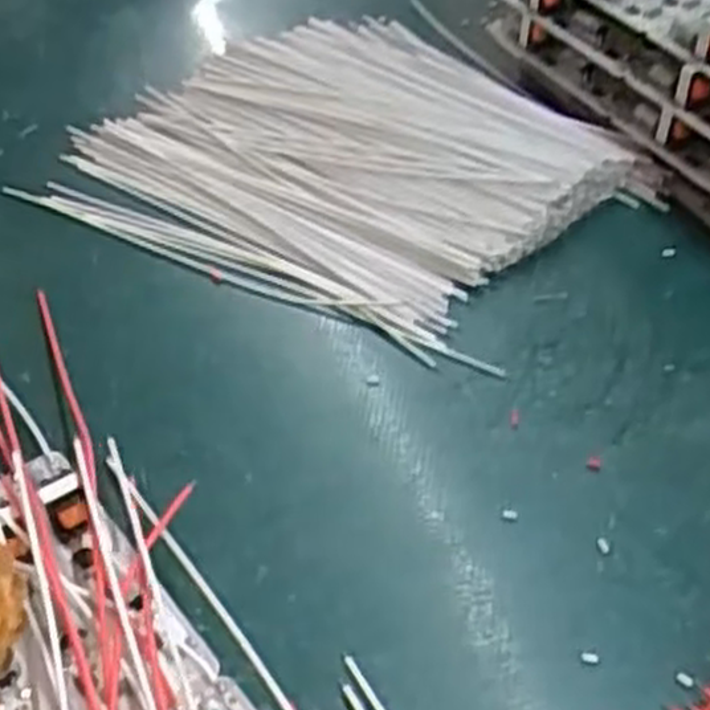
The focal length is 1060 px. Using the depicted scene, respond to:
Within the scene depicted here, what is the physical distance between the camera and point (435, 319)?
11.32 inches

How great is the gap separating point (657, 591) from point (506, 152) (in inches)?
5.91

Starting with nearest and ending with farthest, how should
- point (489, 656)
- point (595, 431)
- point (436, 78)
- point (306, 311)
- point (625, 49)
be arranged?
1. point (489, 656)
2. point (595, 431)
3. point (306, 311)
4. point (625, 49)
5. point (436, 78)

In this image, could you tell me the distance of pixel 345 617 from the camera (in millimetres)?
223

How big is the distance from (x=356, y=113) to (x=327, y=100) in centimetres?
1.3

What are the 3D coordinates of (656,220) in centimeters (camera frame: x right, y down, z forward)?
(8.9, -4.0, 32.0)

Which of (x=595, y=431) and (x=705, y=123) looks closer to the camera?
(x=595, y=431)

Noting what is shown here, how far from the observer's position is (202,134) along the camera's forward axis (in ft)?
1.158

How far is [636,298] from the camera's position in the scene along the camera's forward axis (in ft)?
0.956

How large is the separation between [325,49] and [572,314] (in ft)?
0.494

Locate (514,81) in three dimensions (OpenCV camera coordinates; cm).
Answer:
(5.7, -9.9, 38.4)

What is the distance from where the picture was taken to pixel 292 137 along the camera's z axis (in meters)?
0.348

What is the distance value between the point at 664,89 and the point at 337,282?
11.1 cm

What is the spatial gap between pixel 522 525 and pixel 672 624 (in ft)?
0.122

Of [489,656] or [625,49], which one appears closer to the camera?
[489,656]

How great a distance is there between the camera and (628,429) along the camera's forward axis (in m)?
0.260

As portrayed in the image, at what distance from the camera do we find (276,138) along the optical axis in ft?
1.146

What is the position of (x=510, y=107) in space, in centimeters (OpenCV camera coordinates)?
(5.2, -8.2, 35.4)

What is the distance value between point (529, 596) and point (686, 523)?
0.133 ft

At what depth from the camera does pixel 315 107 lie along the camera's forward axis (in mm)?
354

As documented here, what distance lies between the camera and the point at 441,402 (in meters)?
0.267

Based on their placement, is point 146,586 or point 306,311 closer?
point 146,586

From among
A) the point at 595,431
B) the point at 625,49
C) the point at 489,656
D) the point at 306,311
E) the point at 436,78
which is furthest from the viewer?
the point at 436,78
